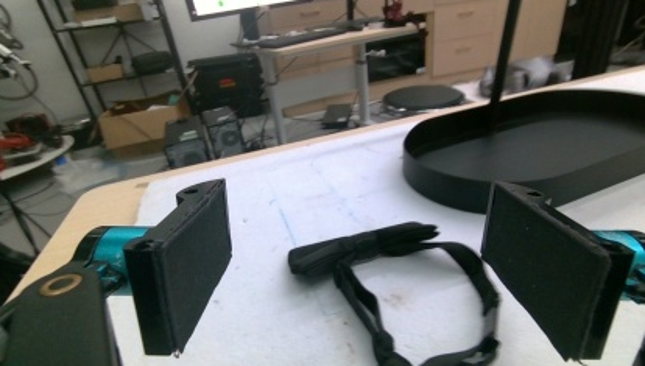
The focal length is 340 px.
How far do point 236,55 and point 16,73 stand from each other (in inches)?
53.02

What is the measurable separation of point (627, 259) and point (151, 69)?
115.02 inches

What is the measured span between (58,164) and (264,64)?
161.5cm

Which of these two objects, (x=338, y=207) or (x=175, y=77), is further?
(x=175, y=77)

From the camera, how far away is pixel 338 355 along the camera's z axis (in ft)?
0.569

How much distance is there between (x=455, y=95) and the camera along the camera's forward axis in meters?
1.286

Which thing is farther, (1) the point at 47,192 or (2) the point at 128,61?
(2) the point at 128,61

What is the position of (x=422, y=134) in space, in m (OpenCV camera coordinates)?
(0.111, -0.053, 0.371)

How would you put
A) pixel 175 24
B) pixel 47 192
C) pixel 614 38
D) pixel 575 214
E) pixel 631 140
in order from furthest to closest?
pixel 175 24
pixel 47 192
pixel 614 38
pixel 631 140
pixel 575 214

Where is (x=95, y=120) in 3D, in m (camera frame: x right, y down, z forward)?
(-1.675, -0.461, 2.494)

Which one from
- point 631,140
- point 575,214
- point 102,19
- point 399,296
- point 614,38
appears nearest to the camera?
point 399,296

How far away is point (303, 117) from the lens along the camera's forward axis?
2.645m

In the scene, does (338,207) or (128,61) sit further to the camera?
(128,61)

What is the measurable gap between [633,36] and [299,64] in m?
2.920

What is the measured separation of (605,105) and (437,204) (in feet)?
0.913

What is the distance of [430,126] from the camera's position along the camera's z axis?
0.374m

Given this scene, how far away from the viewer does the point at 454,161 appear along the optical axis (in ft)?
1.148

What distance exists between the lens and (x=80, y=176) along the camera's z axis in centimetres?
208.6

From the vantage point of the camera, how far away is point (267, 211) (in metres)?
0.305

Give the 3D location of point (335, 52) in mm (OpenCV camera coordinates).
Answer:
(100, -969, 2503)

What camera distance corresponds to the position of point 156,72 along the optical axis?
8.335 ft

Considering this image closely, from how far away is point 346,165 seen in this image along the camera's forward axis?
36.8 centimetres

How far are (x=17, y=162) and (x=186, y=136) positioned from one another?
140.5cm
